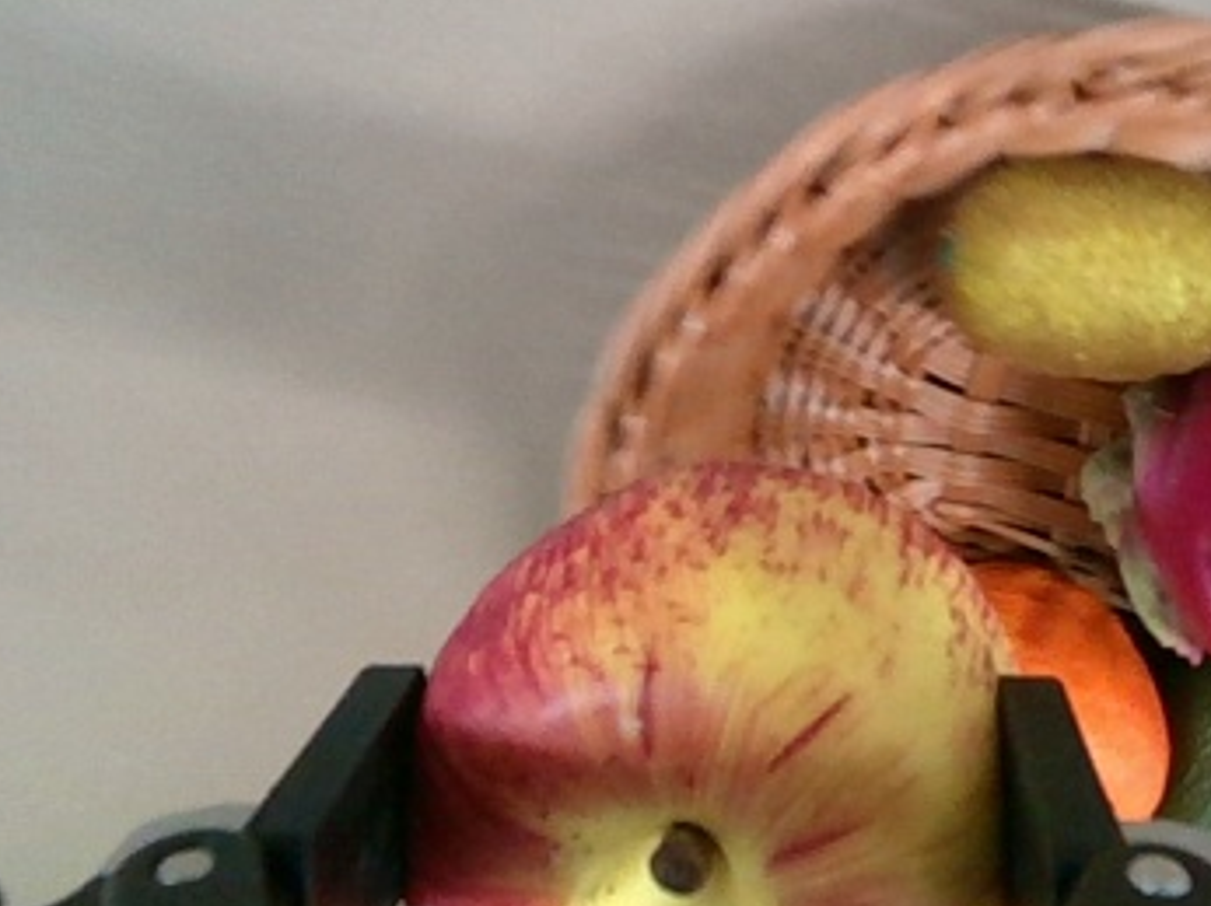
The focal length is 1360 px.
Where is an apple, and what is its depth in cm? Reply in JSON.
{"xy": [708, 799], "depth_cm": 13.3}
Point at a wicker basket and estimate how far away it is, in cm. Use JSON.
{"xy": [796, 341], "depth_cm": 31.0}
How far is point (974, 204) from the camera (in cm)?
27.5
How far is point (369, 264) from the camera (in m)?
0.346
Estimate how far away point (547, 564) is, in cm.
14.5
